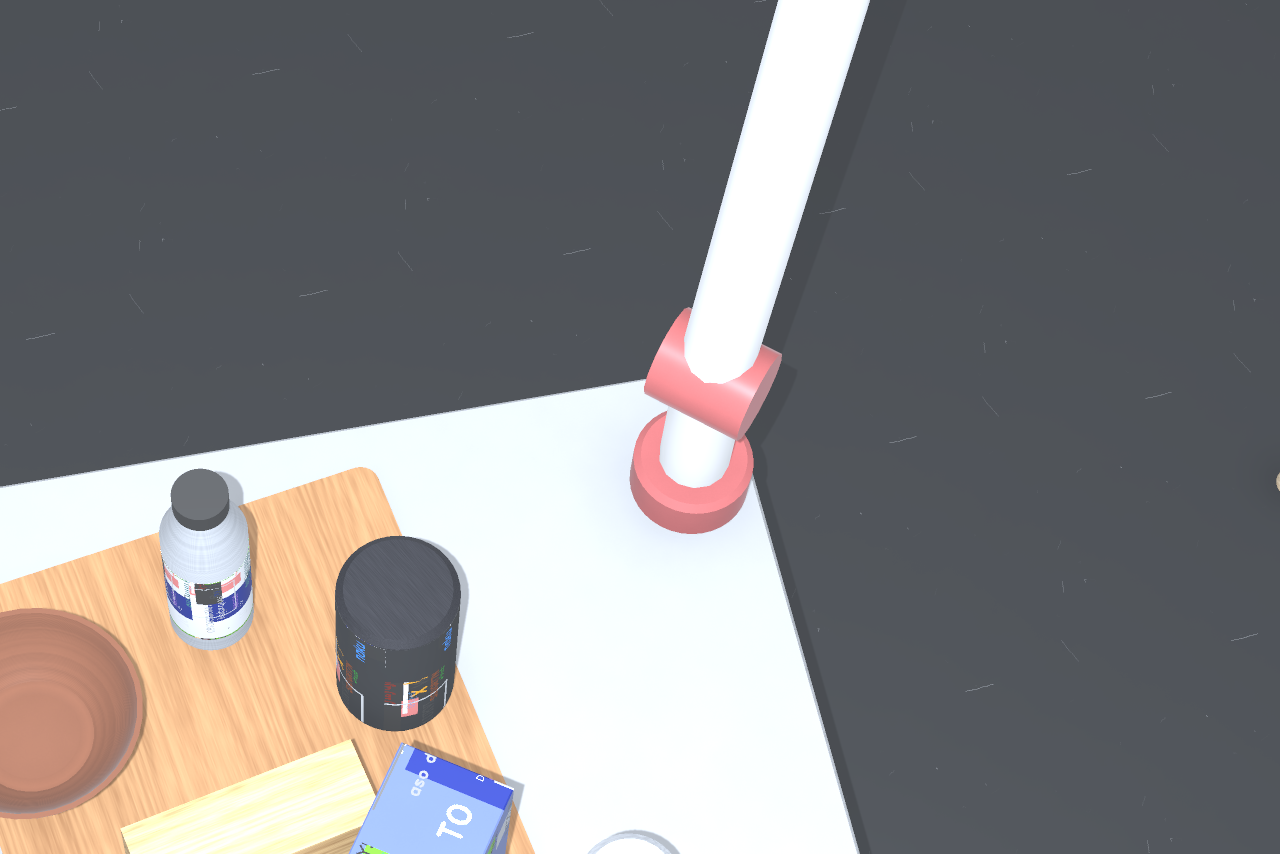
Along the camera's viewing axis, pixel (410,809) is 1.44 meters out.
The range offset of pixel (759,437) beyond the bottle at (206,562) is 0.88 meters.
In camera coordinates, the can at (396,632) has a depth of 1.53 meters.
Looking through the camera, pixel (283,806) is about 1.55 meters away.
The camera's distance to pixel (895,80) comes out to 2.60 meters.
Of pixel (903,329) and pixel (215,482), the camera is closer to pixel (215,482).
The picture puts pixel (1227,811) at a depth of 2.30 meters.
